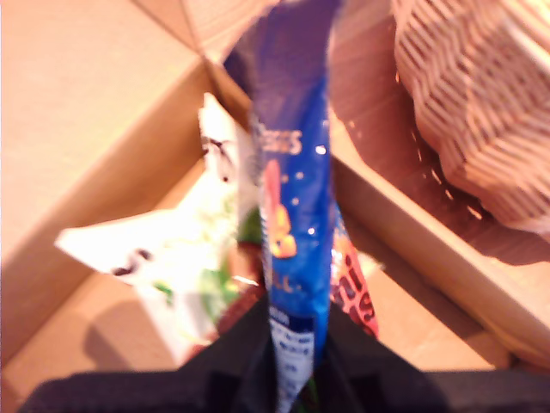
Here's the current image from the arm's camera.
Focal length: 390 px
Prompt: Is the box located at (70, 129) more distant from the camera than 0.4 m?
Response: no

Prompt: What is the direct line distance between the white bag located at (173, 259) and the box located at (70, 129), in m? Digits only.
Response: 0.070

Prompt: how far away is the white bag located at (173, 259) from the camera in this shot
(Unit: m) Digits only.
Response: 0.165

